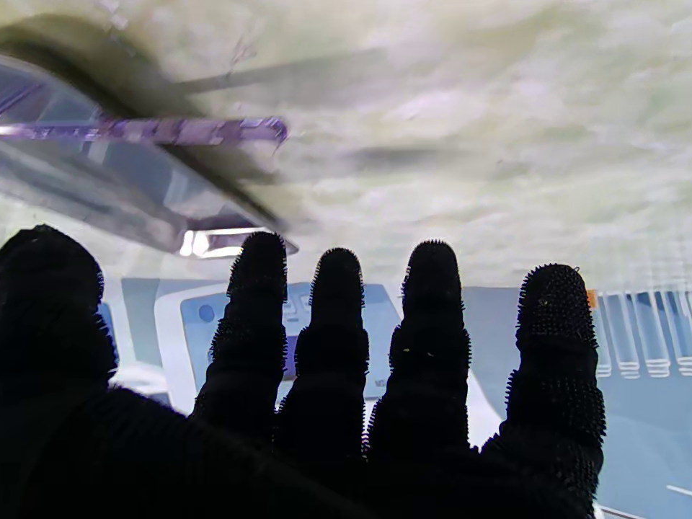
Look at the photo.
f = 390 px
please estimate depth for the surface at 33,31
11.1 cm
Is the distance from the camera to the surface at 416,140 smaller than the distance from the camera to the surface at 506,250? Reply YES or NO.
YES
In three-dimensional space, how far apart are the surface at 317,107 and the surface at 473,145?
6.9 cm
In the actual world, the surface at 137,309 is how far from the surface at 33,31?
58.8 cm
